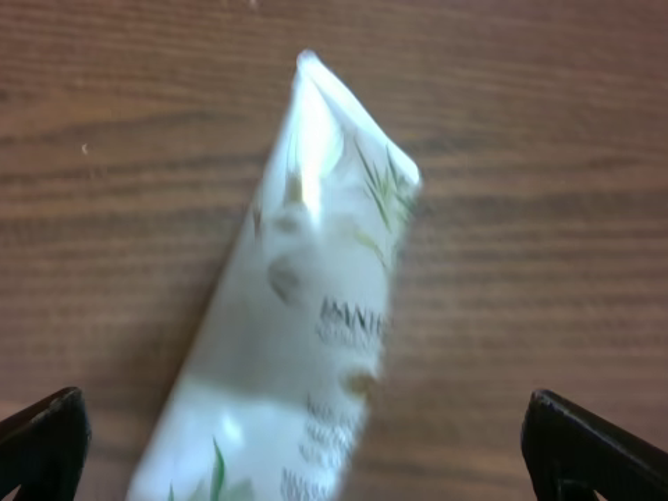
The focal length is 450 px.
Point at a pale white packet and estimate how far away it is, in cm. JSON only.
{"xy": [256, 436], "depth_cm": 15.7}
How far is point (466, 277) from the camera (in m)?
0.177
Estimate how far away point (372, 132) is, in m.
0.177
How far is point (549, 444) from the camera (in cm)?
8.5
